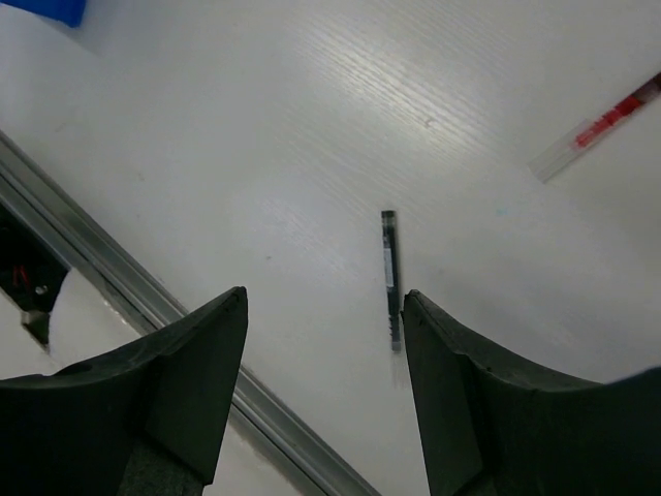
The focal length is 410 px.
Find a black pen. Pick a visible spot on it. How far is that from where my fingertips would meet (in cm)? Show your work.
Where the fingertips would meet: at (323, 297), depth: about 14.9 cm
Black pen: at (388, 221), depth: about 30.6 cm
Forward = object depth - fingertip depth = 30.6 - 14.9 = 15.7 cm
Right of the fingertips: about 4.3 cm
Down from the fingertips: about -3.7 cm
Total distance = sqrt(forward^2 + right^2 + down^2) = sqrt(15.7^2 + 4.3^2 + (-3.7)^2) = 16.7 cm
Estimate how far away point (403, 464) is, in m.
0.34
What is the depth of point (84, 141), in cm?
43.1
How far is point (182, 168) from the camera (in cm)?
38.3
